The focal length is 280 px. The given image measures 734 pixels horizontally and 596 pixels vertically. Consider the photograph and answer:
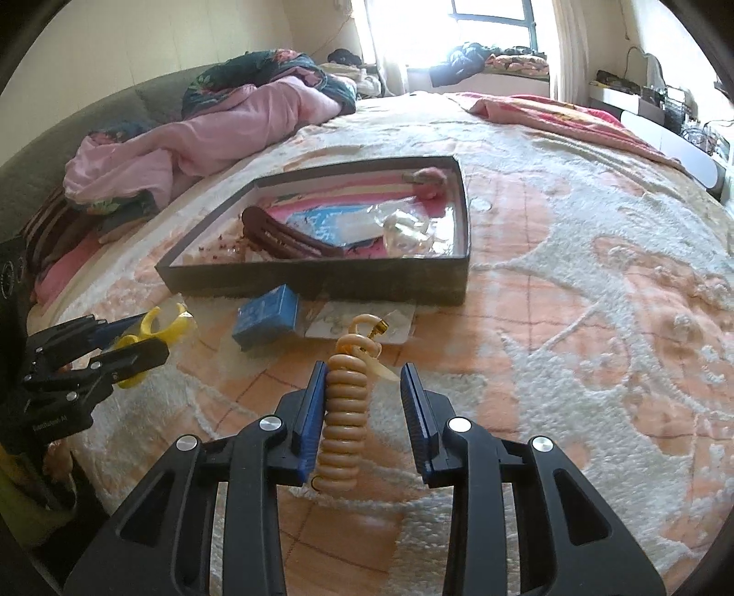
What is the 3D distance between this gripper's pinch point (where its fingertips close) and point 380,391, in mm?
19

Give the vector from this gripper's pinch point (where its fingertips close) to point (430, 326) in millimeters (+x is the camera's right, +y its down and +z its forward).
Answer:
(40, -21, 43)

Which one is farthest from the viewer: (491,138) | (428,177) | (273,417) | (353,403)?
(491,138)

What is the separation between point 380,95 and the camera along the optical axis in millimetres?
1909

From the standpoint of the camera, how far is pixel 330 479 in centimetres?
9.1

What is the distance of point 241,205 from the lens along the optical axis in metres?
0.37

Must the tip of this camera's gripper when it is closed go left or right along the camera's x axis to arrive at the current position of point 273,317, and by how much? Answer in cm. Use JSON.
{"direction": "left", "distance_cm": 5.3}

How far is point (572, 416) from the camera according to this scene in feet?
0.34

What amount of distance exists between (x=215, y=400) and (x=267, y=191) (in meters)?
0.34

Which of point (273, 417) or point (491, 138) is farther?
point (491, 138)

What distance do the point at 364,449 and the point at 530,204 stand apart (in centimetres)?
30.5

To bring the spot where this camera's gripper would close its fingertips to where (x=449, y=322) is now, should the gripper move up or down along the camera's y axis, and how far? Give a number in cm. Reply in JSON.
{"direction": "up", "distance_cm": 2.3}

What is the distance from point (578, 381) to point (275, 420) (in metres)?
0.15

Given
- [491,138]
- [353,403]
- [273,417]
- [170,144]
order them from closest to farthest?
[273,417] → [353,403] → [491,138] → [170,144]

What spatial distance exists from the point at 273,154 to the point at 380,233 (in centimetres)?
53.6

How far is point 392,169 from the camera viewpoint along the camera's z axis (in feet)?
1.11

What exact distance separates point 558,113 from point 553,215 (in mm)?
867

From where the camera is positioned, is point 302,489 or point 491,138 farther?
point 491,138

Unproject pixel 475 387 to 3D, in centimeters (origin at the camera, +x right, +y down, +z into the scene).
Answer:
(5.7, 4.4, 13.1)

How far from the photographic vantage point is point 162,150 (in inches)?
21.60

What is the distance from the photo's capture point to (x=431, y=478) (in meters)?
0.06

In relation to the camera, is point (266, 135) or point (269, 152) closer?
point (269, 152)

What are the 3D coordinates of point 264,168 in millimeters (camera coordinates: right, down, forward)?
(-222, -296, 552)

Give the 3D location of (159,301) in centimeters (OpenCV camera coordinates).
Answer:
(-22.7, 0.0, 25.4)

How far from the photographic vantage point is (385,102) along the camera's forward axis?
46.94 inches

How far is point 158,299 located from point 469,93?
163.6cm

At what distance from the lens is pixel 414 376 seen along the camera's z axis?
0.349 feet
